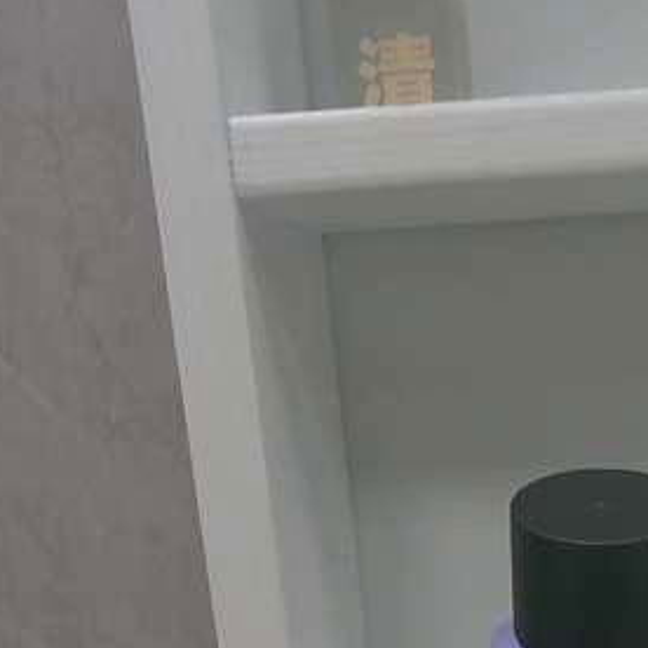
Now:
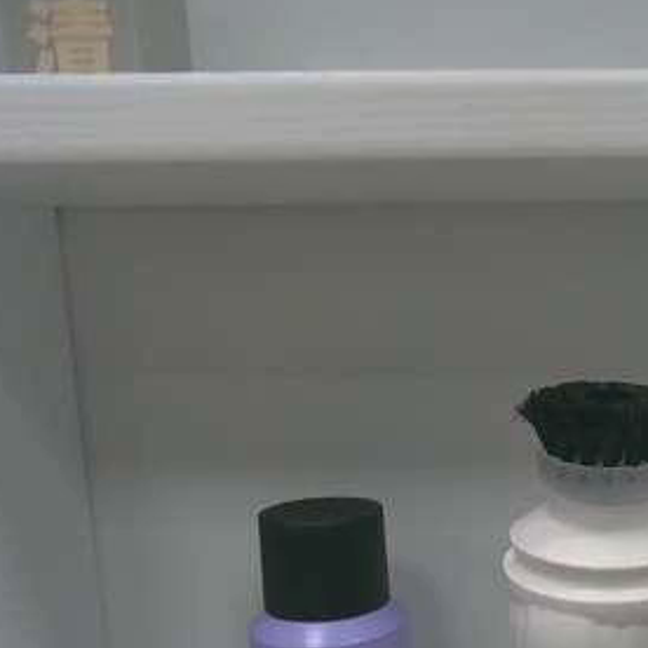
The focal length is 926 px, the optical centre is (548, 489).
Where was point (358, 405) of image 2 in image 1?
[601, 401]
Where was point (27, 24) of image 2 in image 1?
[358, 62]
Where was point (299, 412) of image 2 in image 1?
[547, 411]
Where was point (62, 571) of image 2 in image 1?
[345, 571]
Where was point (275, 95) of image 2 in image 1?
[627, 112]
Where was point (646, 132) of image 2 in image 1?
out of view
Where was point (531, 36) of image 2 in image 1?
out of view
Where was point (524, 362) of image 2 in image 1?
out of view
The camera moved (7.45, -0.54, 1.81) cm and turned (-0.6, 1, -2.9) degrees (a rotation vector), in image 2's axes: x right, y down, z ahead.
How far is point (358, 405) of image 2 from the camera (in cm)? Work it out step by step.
In image 1: (601, 401)
Lens distortion: small
Corrected for the turn = (601, 401) rotated by (0.6, -1, 2.9) degrees = (589, 394)
Disparity in x = 589 - 358 = 231 px
Pixels from centre = 589 - 548 = 41 px
Depth = (focal length * move right - pixels from centre * move ahead) / disparity = (926 * 7.45 - 41 * 1.81) / 231 = (6898.7 - 74.21) / 231 = 6824.49 / 231 = 29.5 cm
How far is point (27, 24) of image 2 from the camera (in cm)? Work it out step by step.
In image 1: (358, 62)
Lens distortion: small
Corrected for the turn = (358, 62) rotated by (0.6, -1, 2.9) degrees = (362, 39)
Disparity in x = 362 - 27 = 335 px
Pixels from centre = 362 - 548 = -186 px
Depth = (focal length * move right - pixels from centre * move ahead) / disparity = (926 * 7.45 - (-186) * 1.81) / 335 = (6898.7 - (-336.66)) / 335 = 7235.36 / 335 = 21.6 cm
